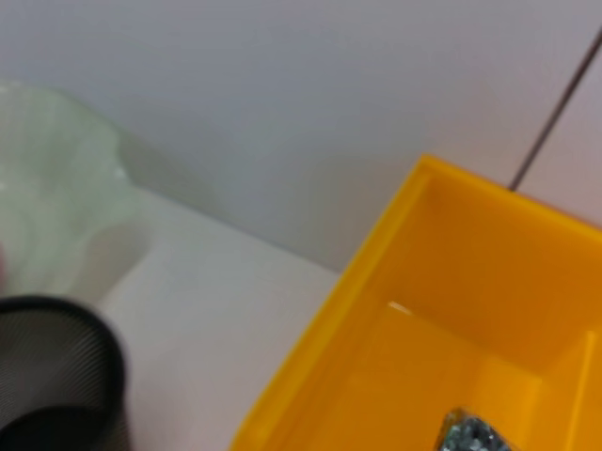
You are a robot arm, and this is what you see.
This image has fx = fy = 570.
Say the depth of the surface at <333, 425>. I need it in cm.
32.0 centimeters or so.

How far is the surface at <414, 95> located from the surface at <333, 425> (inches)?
roughly 7.3 inches

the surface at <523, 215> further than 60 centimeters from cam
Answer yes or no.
no

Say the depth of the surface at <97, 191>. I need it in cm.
Somewhere near 37.5 centimeters.

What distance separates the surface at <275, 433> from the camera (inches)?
I'd estimate 8.1 inches.

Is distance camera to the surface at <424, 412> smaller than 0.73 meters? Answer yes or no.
yes

